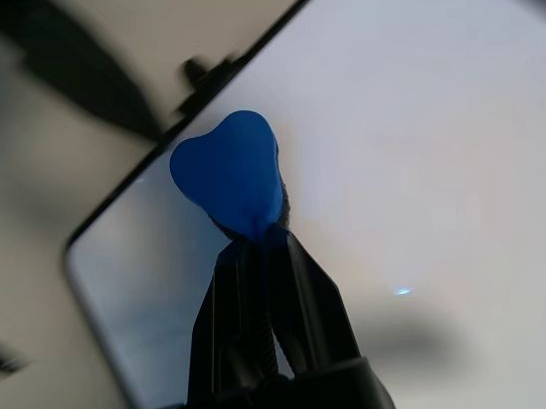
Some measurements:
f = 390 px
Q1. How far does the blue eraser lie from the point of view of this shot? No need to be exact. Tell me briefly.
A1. The depth of the blue eraser is 13 cm.

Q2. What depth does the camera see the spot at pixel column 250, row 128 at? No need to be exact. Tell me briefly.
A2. Along the camera's viewing axis, the spot at pixel column 250, row 128 is 13 cm out.

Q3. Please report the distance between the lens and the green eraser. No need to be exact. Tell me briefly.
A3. This image doesn't seem to have a green eraser in it.

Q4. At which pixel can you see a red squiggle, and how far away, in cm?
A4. I can't find the red squiggle in this picture.

